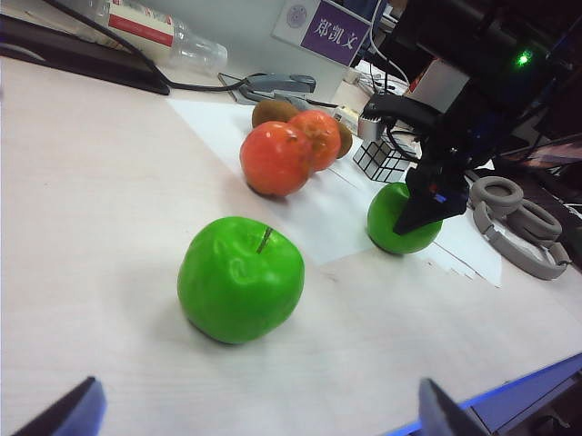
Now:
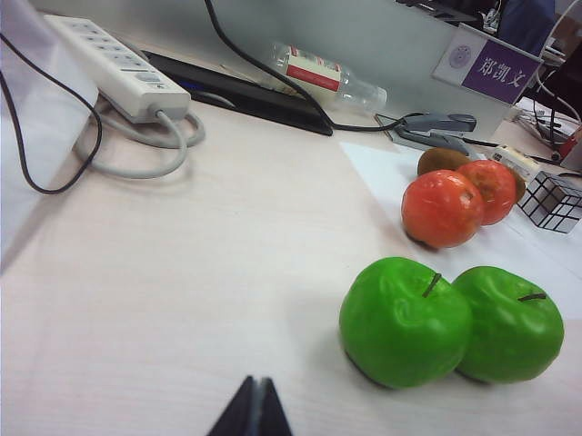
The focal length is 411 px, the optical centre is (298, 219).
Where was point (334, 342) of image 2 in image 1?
[174, 311]
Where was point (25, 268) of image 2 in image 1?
out of view
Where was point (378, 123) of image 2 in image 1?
[222, 83]
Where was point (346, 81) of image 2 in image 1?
[181, 36]
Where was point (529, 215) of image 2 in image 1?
[364, 170]
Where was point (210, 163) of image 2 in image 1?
[13, 128]
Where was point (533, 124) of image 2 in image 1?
[371, 87]
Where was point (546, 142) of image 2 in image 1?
hidden
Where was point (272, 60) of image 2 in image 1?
[90, 8]
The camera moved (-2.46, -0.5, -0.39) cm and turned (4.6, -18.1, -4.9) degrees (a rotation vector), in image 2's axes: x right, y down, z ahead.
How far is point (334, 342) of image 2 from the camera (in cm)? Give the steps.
Same point in image 1: (174, 311)
Lens distortion: small
Corrected for the turn = (174, 311) rotated by (-4.6, 18.1, 4.9) degrees = (298, 336)
Shift in x = 298 - 334 = -36 px
Pixels from centre = 298 - 298 = 0 px
Depth = (focal length · move right - pixels from centre · move ahead) / shift = (411 · (-2.46) - 0 · (-0.39)) / (-36) = (-1011.06 - 0) / (-36) = -1011.06 / (-36) = 28.1 cm
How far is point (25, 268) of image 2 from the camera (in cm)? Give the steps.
Same point in image 1: out of view, so can't triangulate
Depth by eye ≈ 24.5 cm
